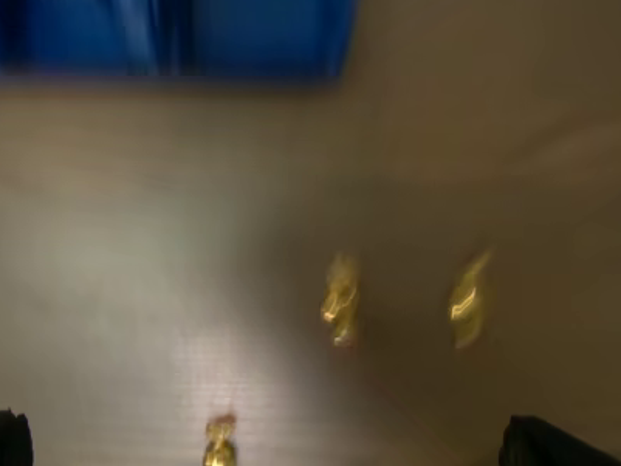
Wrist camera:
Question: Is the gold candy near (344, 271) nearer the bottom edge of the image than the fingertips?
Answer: no

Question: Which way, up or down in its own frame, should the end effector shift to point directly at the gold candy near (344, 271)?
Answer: down

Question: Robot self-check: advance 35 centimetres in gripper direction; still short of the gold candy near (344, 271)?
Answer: no

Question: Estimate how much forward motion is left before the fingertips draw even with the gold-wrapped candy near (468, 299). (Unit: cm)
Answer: approx. 19.7 centimetres

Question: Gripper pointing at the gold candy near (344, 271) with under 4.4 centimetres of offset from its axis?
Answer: no

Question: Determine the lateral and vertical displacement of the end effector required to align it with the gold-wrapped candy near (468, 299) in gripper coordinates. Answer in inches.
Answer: 4.7 inches right and 3.9 inches down

